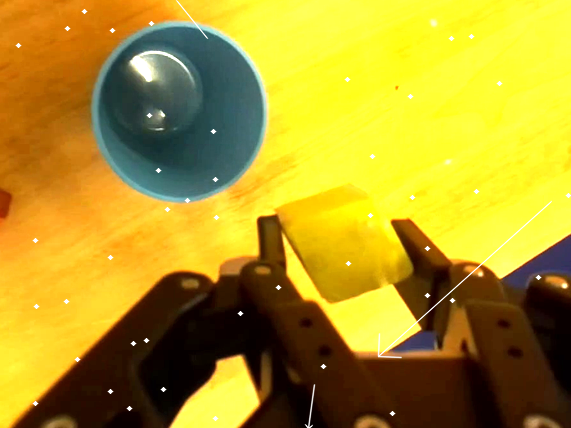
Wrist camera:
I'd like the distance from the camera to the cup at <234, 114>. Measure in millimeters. 237
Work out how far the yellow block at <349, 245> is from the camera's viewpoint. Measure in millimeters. 151
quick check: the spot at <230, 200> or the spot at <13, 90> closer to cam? spot at <13, 90>
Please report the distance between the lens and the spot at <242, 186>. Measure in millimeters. 300
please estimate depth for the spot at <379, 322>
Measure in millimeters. 391
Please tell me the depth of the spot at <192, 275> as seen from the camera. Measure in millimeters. 118
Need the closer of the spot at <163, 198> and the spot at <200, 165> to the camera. spot at <163, 198>
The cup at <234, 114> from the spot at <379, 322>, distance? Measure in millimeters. 232
